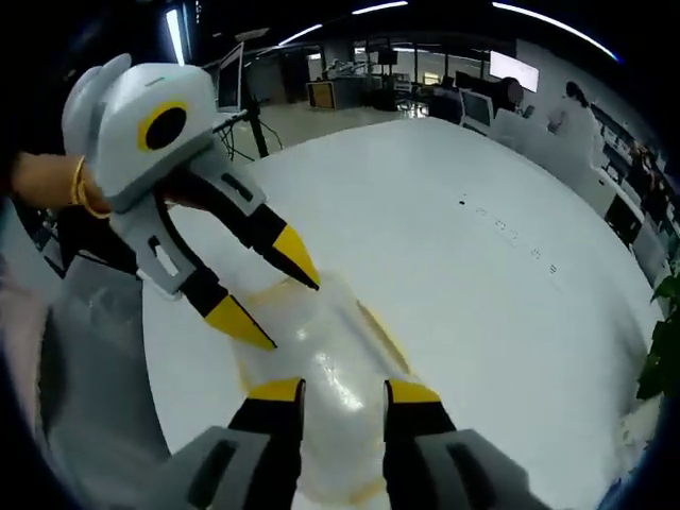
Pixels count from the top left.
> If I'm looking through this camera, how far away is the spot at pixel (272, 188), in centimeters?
42.8 cm
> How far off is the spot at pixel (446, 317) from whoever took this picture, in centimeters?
23.2 cm
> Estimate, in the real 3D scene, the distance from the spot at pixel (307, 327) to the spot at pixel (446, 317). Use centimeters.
15.8 cm
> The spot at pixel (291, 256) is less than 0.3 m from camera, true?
yes
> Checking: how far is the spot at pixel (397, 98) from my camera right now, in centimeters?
324.1 cm
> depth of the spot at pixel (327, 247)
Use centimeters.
31.0 cm
